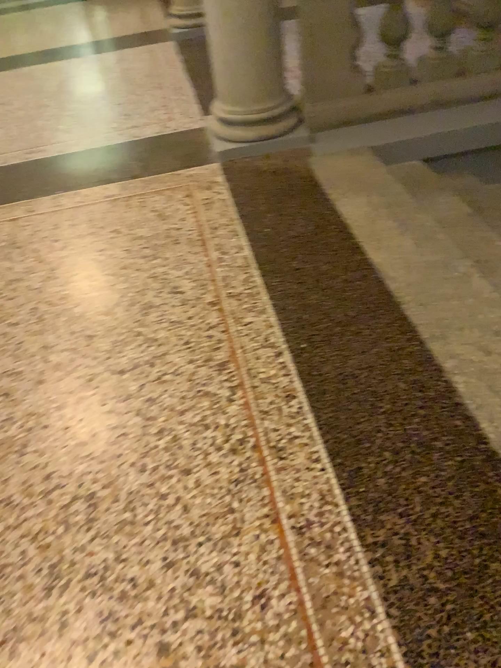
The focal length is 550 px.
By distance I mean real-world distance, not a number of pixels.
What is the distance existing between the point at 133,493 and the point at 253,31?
7.78 ft

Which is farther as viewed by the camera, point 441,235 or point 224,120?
point 224,120

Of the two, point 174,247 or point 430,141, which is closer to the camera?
point 174,247

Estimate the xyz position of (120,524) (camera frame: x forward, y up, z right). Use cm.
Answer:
(152, -54, -36)

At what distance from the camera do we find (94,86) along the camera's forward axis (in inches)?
181

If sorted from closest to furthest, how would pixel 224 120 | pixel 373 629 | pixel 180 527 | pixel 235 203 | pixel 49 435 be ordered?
pixel 373 629
pixel 180 527
pixel 49 435
pixel 235 203
pixel 224 120

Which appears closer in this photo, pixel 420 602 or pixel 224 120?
pixel 420 602

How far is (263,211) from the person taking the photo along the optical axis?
2689 millimetres

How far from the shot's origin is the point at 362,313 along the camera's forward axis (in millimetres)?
2047

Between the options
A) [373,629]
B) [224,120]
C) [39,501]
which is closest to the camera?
[373,629]

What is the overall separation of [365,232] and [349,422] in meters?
1.07

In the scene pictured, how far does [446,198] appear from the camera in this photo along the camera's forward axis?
287 centimetres

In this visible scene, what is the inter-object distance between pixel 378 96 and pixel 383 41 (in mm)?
312

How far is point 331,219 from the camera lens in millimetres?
2572

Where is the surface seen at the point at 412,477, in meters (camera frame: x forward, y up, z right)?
(1.52, -0.41, 0.45)

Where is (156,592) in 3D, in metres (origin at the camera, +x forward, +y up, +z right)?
(1.37, -0.66, -0.23)

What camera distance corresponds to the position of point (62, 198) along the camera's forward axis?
10.1 feet

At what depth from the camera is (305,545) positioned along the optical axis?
4.64 ft

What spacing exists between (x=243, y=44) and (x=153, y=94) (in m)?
1.63

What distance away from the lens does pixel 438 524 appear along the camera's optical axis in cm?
141

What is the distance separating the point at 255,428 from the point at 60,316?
1025 millimetres

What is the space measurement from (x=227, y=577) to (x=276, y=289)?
1152 mm

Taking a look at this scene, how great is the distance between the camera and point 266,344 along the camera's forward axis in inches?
78.1
